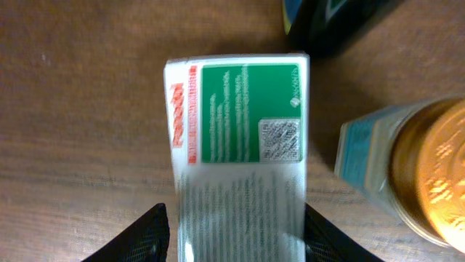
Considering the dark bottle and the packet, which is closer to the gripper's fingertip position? packet
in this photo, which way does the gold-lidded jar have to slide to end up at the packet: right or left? left
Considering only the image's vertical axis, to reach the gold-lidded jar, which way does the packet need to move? down
